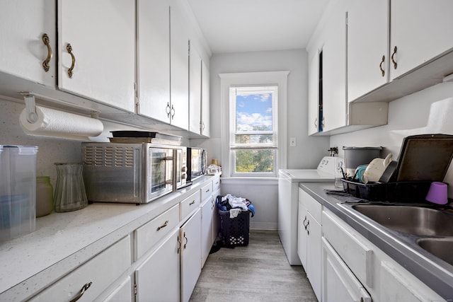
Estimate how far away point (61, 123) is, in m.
0.775
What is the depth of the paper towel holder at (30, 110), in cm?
70.4
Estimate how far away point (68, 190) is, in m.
0.886
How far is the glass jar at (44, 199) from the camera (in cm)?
81.9
